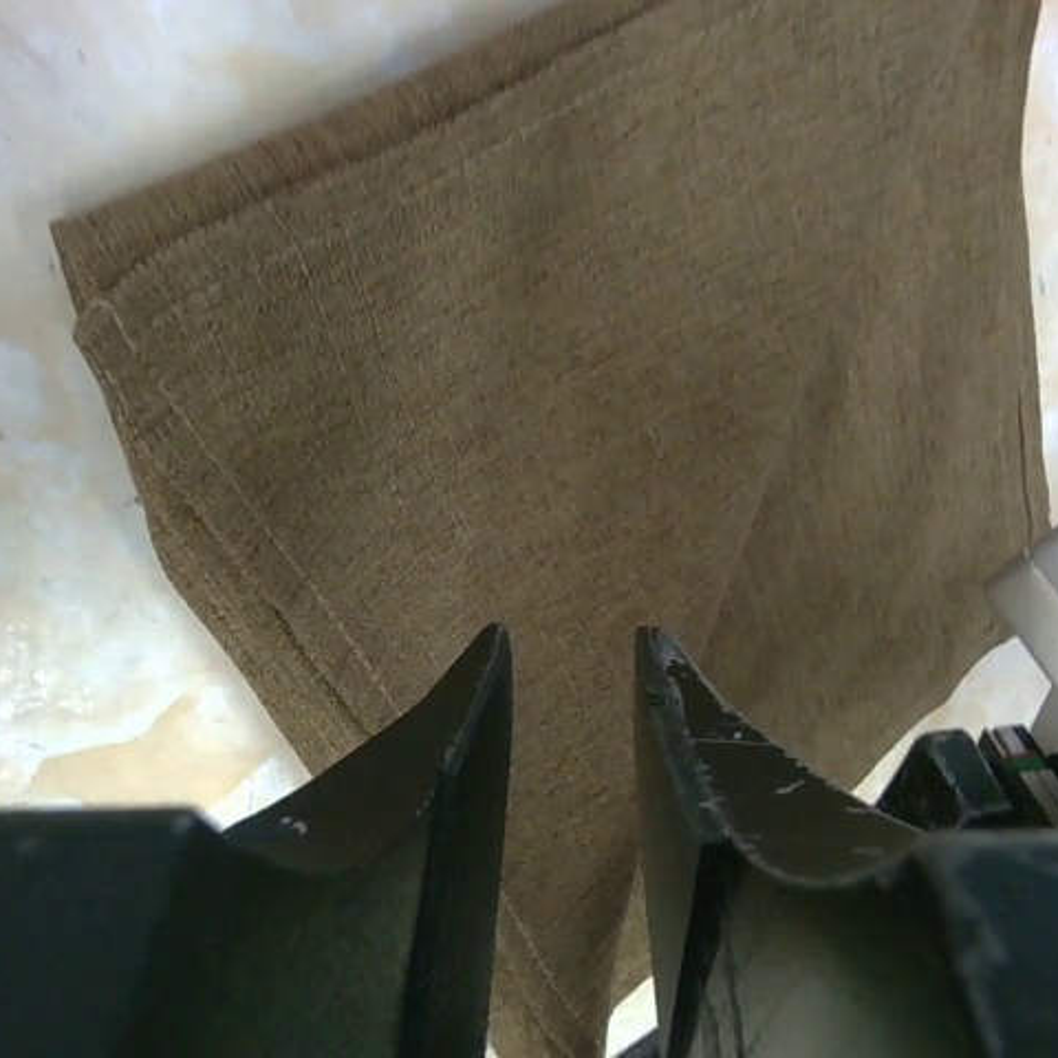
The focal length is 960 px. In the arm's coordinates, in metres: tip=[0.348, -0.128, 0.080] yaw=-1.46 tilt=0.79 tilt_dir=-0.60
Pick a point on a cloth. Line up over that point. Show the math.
Cloth: at (554, 342)
Where the gripper would land: (425, 557)
Offset right in the picture: about 0.030 m
Offset up in the picture: about 0.042 m
Picture right, in the arm's axes = (cos(yaw), sin(yaw)) = (cos(-1.46), sin(-1.46)) = (0.111, -0.994)
Picture up, in the arm's axes = (-sin(yaw), cos(yaw)) = (0.994, 0.111)
Move = offset right * picture right + offset up * picture up = 0.030 * (0.111, -0.994) + 0.042 * (0.994, 0.111) = (0.045, -0.025) m
Goal = tip + move = (0.348, -0.128) + (0.045, -0.025) = (0.393, -0.153) m
Length of the move = sqrt(0.045^2 + (-0.025)^2) = 0.051 m
Lined up already (within 0.02 m)? 0.051 >= 0.02, so no
